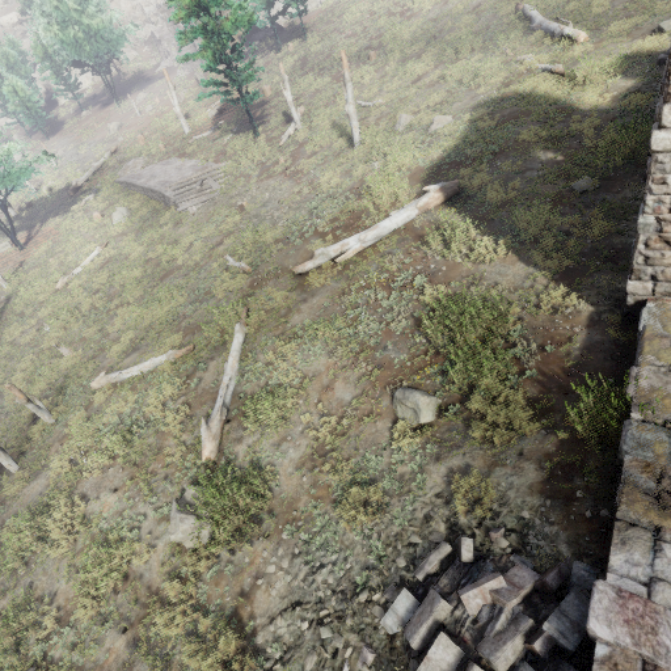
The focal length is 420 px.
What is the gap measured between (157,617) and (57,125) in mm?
75930

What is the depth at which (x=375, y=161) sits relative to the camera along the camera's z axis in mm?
17038

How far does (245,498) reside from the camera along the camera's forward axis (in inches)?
342

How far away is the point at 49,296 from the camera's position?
2080cm

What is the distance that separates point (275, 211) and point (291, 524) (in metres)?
14.0

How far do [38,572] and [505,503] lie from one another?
10.4 meters

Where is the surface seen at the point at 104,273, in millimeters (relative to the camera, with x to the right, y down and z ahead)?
(-12128, -3251, 21838)

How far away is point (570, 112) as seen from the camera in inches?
534

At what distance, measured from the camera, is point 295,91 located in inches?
1149

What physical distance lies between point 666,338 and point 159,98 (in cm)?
5498

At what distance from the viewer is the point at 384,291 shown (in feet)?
37.6

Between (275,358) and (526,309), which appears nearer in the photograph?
(526,309)

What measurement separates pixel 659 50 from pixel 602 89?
2.72 metres

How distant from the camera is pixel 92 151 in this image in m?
43.3

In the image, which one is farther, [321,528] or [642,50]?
[642,50]

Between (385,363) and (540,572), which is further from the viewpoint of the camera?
(385,363)

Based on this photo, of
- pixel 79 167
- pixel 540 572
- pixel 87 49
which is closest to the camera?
pixel 540 572

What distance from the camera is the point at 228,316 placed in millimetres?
13306

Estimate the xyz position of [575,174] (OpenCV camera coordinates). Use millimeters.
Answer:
(6398, -4264, 11386)

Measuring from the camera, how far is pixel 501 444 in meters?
7.48

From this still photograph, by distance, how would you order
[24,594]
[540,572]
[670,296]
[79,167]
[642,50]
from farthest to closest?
[79,167], [642,50], [24,594], [670,296], [540,572]

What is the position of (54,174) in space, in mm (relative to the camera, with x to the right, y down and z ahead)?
(-29395, -16758, 43684)

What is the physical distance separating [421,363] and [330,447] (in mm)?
2770
